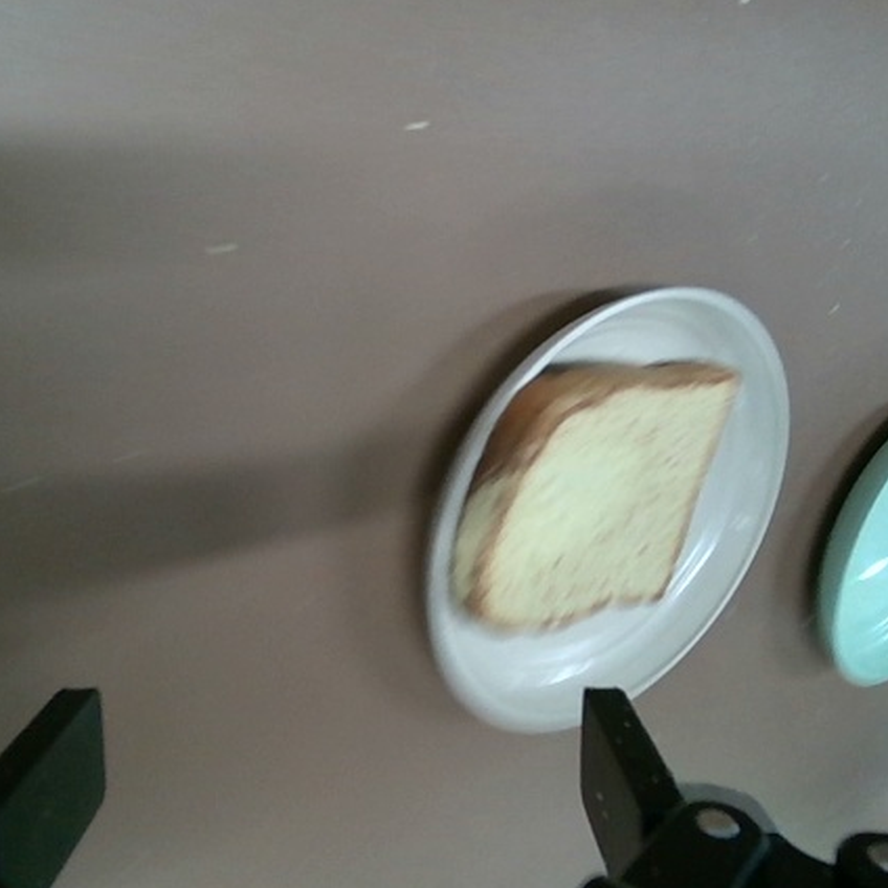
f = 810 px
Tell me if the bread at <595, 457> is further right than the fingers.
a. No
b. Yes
b
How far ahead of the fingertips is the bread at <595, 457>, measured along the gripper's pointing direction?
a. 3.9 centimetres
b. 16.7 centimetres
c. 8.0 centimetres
b
